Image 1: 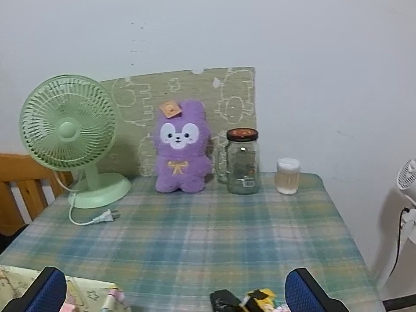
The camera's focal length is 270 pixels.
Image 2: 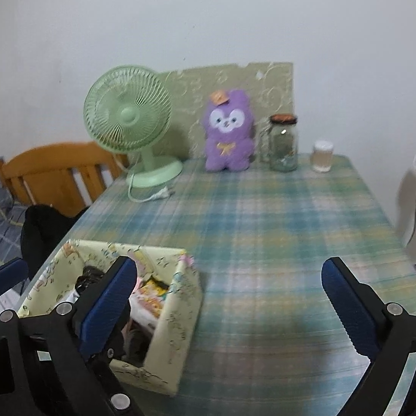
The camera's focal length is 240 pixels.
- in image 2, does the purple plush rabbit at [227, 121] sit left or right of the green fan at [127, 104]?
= right
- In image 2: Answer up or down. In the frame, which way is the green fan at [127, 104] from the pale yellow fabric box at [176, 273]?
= up
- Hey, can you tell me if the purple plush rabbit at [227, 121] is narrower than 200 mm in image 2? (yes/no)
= Yes
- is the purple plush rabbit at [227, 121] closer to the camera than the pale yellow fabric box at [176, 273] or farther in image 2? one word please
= farther
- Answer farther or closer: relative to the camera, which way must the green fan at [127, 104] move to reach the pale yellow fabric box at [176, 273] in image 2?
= closer
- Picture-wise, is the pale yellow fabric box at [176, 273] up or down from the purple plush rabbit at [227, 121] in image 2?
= down
